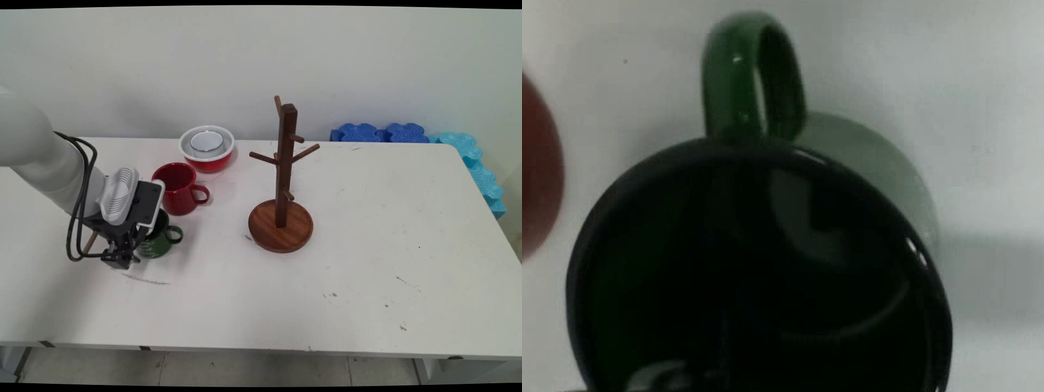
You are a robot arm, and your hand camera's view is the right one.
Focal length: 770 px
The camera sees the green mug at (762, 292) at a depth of 230 mm.
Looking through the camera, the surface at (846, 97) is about 226 mm away.
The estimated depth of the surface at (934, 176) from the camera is 227 mm.
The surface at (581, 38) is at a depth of 238 mm.
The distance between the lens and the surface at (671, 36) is 232 mm.
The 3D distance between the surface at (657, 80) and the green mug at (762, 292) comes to 72 mm.
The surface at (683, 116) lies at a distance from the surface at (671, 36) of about 24 mm.
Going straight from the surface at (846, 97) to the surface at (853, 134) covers 12 mm.
